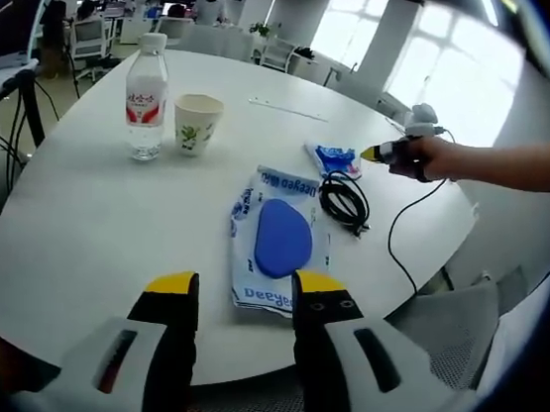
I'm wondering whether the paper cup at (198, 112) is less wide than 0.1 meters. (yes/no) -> yes
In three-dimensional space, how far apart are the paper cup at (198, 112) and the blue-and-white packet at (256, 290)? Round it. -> approx. 0.22 meters
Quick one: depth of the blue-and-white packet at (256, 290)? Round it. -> approx. 0.18 meters
